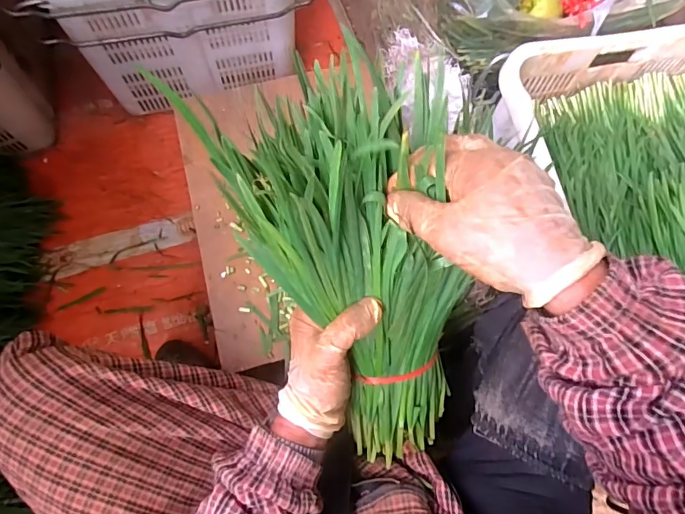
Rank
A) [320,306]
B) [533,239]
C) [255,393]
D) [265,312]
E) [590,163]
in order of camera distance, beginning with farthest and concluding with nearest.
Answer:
[590,163] → [265,312] → [255,393] → [320,306] → [533,239]

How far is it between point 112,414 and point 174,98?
283 millimetres

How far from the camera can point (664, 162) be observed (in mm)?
687

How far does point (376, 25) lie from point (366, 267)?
74.3cm

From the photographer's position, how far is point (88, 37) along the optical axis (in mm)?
697

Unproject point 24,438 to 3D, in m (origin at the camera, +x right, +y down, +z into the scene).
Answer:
(-0.241, 0.138, 0.349)

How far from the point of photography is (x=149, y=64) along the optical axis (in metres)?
0.774

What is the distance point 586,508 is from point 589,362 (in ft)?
0.942

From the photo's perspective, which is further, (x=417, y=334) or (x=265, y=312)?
(x=265, y=312)

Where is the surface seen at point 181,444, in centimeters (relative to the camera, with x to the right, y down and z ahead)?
(-15.0, 17.5, 43.0)

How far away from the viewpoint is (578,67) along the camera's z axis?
27.32 inches

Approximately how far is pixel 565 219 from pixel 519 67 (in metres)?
0.471

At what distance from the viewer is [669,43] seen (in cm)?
70.5

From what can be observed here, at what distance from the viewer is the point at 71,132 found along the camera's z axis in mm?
832

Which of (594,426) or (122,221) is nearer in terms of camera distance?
(594,426)

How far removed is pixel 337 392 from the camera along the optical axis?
0.356 m

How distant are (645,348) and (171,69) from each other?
817 millimetres

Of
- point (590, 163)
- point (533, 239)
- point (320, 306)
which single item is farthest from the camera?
point (590, 163)

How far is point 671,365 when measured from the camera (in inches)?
8.94

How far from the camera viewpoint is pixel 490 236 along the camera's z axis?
0.257 m

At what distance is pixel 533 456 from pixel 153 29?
77.2cm

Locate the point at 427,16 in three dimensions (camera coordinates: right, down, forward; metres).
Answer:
(0.140, -0.395, 0.758)

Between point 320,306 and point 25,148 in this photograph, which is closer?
point 320,306
